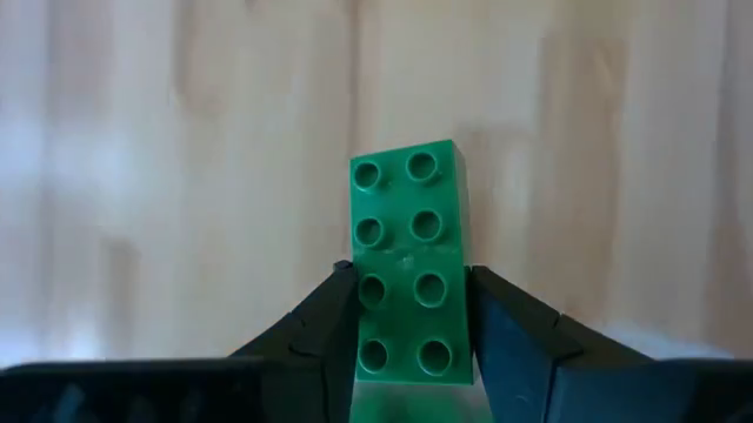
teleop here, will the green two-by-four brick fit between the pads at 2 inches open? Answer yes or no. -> yes
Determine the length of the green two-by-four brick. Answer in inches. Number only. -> 2.3
